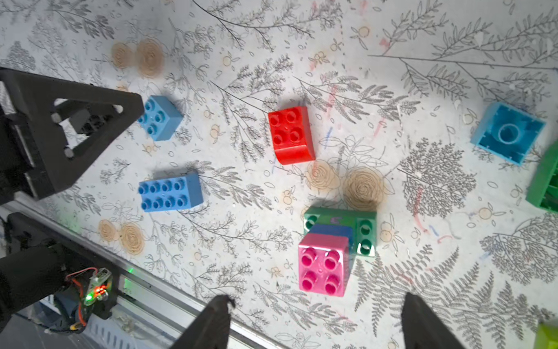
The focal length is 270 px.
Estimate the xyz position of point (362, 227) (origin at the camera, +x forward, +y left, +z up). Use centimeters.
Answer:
(22.5, -7.1, -4.1)

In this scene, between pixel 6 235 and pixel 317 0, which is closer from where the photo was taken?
pixel 317 0

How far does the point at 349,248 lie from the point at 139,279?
300mm

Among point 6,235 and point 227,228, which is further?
point 6,235

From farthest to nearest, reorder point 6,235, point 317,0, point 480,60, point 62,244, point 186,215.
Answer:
point 6,235, point 62,244, point 186,215, point 317,0, point 480,60

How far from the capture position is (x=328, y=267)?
0.593 ft

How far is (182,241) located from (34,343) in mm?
341

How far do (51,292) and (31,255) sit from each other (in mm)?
49

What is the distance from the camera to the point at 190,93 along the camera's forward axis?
0.299 meters

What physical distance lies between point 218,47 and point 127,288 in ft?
0.998

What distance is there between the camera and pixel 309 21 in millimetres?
233

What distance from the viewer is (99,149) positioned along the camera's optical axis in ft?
0.698

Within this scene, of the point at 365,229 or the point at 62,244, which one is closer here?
the point at 365,229

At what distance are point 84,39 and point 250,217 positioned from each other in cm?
27.8

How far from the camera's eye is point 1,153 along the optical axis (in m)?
0.182

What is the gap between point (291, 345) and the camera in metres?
0.302

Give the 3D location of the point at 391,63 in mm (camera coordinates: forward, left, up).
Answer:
(212, -94, 86)

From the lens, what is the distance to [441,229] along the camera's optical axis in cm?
21.9

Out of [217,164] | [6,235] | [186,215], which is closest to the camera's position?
[217,164]

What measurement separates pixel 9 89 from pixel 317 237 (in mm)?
197

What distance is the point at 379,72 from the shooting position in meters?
0.217

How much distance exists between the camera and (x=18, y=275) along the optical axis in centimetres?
36.5

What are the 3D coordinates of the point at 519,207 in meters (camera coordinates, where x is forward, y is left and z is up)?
(0.192, -0.188, -0.025)
